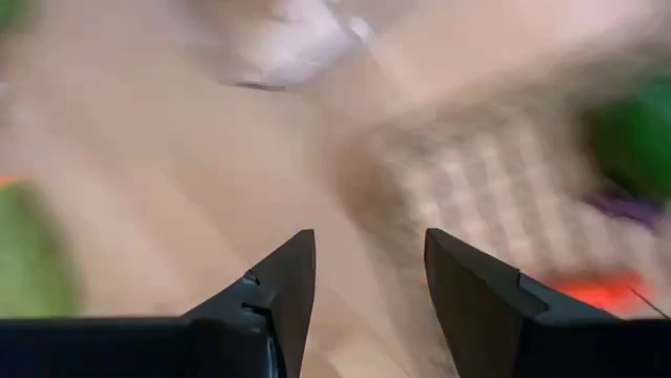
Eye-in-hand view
The spot at (481, 111) appears at a camera distance of two hundred fifty-six millimetres.
Along the viewing axis, the spot at (421, 153) lies beyond the spot at (441, 296) by one hundred seventy-two millimetres.
From where the picture was taken, the spot at (392, 83) is about two hundred fifty-nine millimetres away.
Measured from the camera, the spot at (411, 148) is two hundred sixty-four millimetres away.
The camera sees the spot at (176, 66) at a depth of two hundred seventy-three millimetres.
The Euclidean distance from the spot at (392, 83) to the spot at (421, 153) measures fifty-eight millimetres.
Seen from the camera, the spot at (382, 295) lies at a depth of two hundred eighty millimetres.
